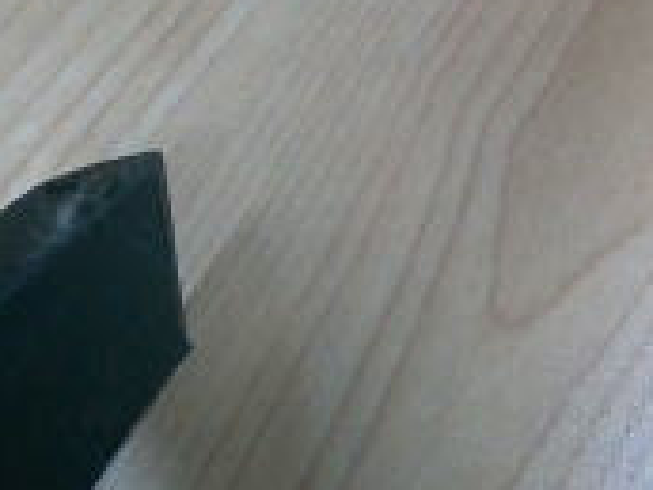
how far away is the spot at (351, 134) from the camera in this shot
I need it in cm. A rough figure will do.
11 centimeters
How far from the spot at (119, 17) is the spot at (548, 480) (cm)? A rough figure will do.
8 centimeters
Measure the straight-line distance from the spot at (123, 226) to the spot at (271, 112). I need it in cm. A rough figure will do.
4 centimeters
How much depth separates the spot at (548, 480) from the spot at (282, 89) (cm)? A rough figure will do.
2 centimeters
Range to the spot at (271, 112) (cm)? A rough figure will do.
11 centimeters
